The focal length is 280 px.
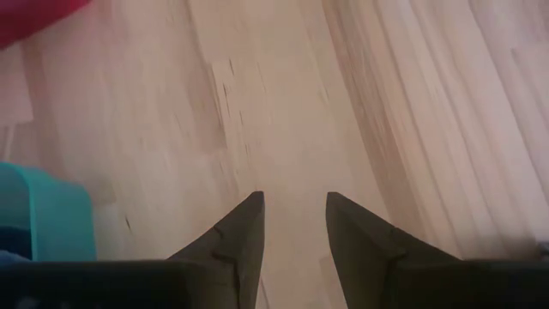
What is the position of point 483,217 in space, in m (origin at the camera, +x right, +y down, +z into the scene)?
(0.178, 0.052, 0.233)

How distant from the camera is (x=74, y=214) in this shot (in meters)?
0.18

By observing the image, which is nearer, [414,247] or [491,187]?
[414,247]

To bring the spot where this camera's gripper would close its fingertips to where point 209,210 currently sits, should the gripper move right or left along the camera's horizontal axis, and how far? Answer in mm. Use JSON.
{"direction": "left", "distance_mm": 59}

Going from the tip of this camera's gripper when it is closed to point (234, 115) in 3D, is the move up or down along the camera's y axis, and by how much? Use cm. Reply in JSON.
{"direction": "up", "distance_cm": 5.2}

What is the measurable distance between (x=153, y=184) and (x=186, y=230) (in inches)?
1.74

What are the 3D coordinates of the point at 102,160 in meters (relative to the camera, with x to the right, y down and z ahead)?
(-0.132, 0.004, 0.213)

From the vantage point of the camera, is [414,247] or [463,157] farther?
[463,157]

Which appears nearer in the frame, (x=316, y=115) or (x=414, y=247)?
(x=414, y=247)

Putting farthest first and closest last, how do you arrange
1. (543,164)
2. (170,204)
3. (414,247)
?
1. (543,164)
2. (170,204)
3. (414,247)

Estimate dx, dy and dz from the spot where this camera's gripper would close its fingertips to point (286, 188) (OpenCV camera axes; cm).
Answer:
(0.1, 0.7, 11.3)

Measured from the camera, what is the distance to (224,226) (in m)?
0.07

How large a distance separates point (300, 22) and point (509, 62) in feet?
0.65

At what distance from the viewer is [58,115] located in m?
0.22

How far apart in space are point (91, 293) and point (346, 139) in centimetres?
21.7

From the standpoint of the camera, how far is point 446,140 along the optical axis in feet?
0.79

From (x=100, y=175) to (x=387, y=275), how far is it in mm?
218

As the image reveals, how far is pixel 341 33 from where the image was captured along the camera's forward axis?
246 mm

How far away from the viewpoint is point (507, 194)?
0.779ft

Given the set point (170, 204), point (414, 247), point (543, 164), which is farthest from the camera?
point (543, 164)

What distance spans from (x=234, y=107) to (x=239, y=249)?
0.585 ft

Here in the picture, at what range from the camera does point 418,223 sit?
227 mm

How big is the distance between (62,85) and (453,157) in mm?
330

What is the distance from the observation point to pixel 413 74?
9.68 inches

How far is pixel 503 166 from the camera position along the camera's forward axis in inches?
9.48

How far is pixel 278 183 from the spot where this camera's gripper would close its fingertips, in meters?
0.11

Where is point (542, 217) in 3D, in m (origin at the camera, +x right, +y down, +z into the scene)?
(0.232, 0.053, 0.237)
